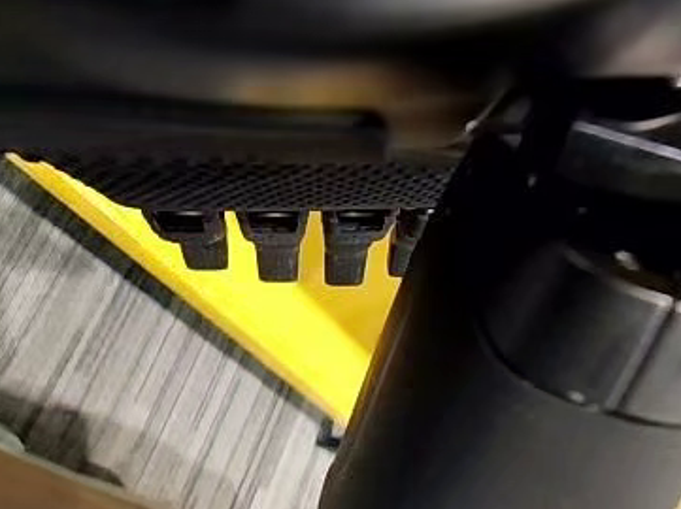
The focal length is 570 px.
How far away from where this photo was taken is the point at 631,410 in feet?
0.21

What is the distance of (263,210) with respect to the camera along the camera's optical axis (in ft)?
0.34

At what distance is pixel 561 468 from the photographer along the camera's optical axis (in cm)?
6.9

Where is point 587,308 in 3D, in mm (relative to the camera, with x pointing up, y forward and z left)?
(-6, 62, -26)

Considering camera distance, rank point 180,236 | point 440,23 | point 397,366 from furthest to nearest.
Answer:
point 180,236
point 397,366
point 440,23

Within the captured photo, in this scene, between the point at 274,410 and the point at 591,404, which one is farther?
the point at 274,410

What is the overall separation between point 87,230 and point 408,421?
2.209 feet

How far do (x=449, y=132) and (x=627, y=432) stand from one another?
0.132 ft

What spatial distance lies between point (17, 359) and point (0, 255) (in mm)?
114

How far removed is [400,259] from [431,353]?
8.0 cm

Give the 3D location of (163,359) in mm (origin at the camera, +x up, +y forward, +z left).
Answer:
(-139, 741, 237)

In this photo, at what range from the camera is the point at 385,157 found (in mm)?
68

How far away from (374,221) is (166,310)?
26.52 inches

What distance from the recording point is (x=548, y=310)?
0.06 metres

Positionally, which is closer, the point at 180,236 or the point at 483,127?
the point at 483,127

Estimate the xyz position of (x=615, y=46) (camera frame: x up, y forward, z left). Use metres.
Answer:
(0.017, 0.052, -0.023)

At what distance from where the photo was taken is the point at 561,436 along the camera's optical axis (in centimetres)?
6.7

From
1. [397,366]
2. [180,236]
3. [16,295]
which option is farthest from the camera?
[16,295]

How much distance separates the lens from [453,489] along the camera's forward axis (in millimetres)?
73

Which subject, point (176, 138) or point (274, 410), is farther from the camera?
point (274, 410)

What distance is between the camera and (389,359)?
0.265ft

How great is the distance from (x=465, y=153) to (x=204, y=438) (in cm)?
79.1

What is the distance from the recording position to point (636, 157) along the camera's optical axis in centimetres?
6.3
